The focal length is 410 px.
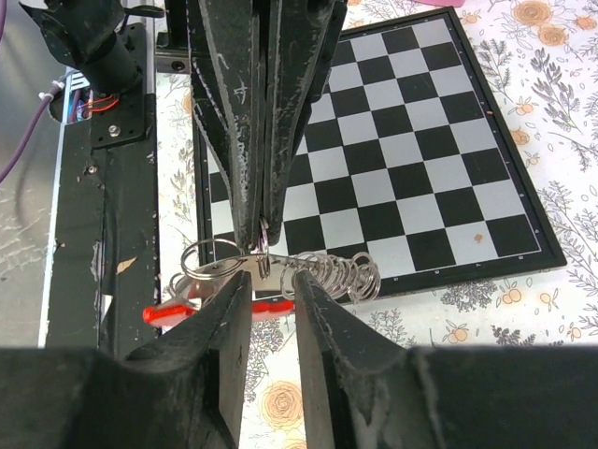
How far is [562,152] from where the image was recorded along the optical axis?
0.410 metres

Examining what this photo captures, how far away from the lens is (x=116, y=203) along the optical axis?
44.7 cm

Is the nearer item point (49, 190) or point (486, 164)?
point (486, 164)

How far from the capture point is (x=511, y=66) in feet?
1.503

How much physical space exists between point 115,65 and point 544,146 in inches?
18.90

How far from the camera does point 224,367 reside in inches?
3.08

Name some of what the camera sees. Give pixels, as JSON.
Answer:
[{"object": "keyring", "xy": [213, 262]}]

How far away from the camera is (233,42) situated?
0.418ft

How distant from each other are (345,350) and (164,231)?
382mm

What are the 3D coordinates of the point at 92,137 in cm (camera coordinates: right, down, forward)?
(-25.5, -10.8, 48.3)

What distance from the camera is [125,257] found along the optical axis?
419mm

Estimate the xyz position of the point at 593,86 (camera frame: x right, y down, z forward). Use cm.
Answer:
(30.5, -14.3, 43.5)

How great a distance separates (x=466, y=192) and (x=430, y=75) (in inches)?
5.61

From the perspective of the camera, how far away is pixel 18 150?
1.583 ft

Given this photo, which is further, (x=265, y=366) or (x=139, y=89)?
(x=139, y=89)

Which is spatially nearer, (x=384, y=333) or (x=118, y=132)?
(x=384, y=333)

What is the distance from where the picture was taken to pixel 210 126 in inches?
6.79

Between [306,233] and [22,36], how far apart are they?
558 millimetres
